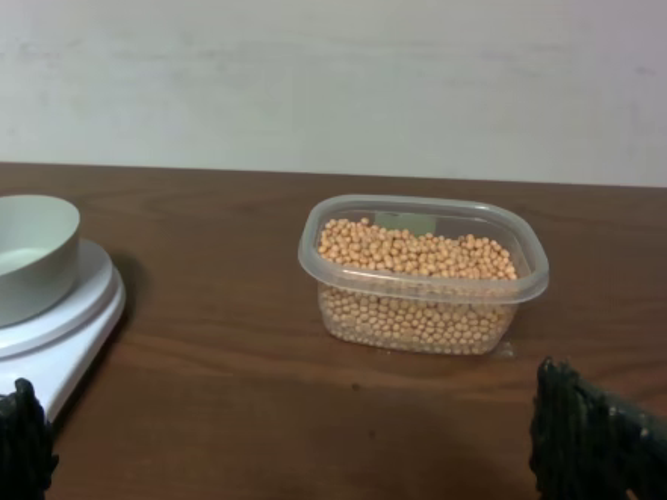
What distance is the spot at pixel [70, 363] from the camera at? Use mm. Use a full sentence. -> The spot at pixel [70, 363] lies at roughly 294 millimeters from the camera.
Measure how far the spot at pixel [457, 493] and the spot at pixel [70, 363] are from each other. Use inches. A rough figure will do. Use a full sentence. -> distance from the spot at pixel [457, 493] to the spot at pixel [70, 363] is roughly 9 inches
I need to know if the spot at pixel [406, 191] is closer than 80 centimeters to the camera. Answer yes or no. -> yes
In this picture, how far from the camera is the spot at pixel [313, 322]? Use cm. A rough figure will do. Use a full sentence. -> In camera coordinates, the spot at pixel [313, 322] has a depth of 38 centimeters.
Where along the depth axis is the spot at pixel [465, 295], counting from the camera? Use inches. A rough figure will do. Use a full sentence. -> From the viewpoint of this photo, the spot at pixel [465, 295] is 12 inches away.
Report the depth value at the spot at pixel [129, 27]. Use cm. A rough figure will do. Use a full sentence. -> In this image, the depth of the spot at pixel [129, 27] is roughly 54 centimeters.
